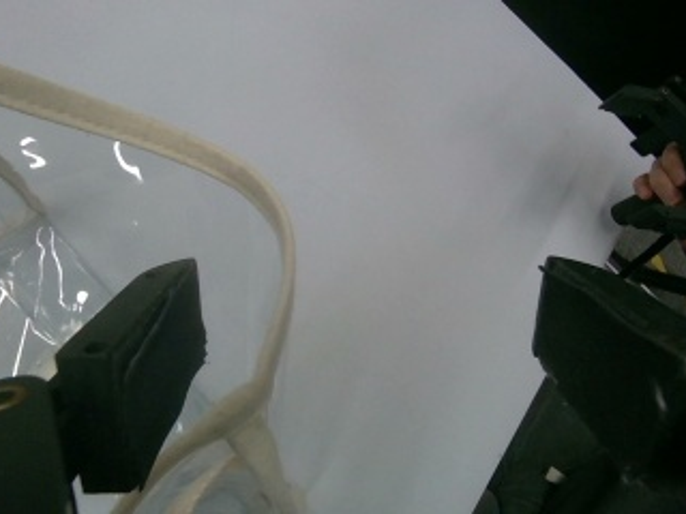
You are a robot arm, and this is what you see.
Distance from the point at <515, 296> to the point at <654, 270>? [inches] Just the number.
49.3

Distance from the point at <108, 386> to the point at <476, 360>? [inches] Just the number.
13.6

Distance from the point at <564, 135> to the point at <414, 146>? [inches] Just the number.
7.3

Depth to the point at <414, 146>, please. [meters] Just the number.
0.414

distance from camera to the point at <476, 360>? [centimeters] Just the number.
37.2

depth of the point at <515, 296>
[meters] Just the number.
0.406

